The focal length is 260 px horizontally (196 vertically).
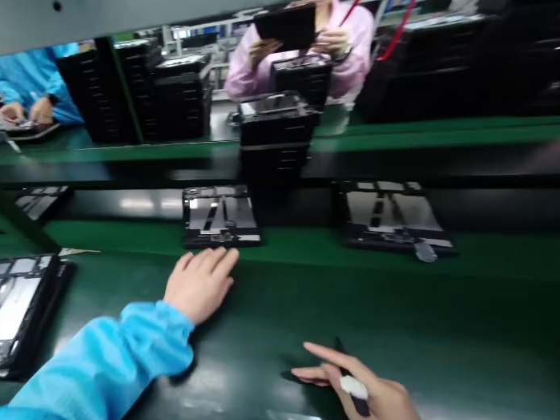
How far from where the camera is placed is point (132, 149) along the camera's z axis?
95.2 cm

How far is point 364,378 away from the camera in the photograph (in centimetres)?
27.5

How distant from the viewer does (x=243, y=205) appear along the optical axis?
1.986 feet

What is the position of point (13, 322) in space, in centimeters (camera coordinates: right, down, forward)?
(-36.0, 21.1, 23.0)

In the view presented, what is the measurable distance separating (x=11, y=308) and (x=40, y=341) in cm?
8.4

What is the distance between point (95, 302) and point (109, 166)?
42.16 inches

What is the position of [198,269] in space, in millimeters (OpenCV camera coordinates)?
(-103, 109, 341)

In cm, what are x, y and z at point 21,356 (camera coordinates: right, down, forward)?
(-32.8, 26.4, 21.4)

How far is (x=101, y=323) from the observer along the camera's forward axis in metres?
0.24

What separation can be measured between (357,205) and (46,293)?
63.9cm

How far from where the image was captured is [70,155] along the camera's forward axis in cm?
101.9

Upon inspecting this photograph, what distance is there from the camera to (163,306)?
287mm

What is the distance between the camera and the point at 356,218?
23.85 inches

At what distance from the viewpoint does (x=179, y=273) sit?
0.34m

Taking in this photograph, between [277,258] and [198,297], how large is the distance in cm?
20.4

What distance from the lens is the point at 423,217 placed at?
63.4 centimetres

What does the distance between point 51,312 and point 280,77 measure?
1.07 m
